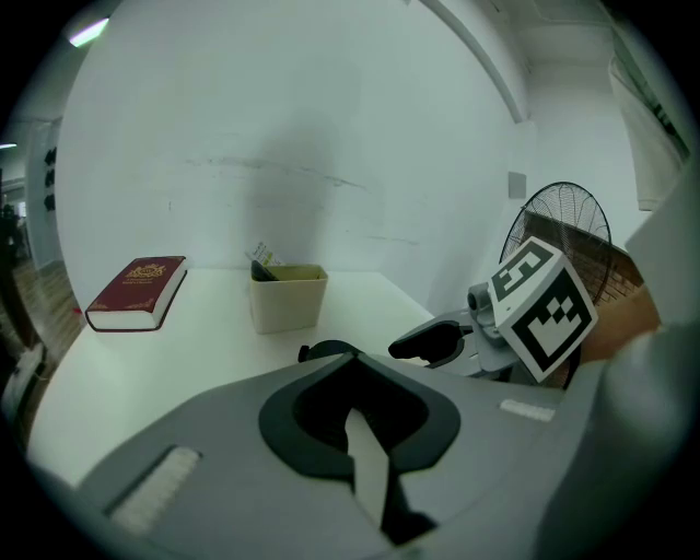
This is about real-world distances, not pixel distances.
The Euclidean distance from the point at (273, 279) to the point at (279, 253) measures 0.252 m.
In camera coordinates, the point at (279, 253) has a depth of 0.442 m.
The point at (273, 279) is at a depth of 0.220 m.
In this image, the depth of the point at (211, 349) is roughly 0.184 m.
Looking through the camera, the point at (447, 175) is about 0.572 m away.
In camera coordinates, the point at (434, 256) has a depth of 0.753 m.
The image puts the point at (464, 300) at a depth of 1.189 m.
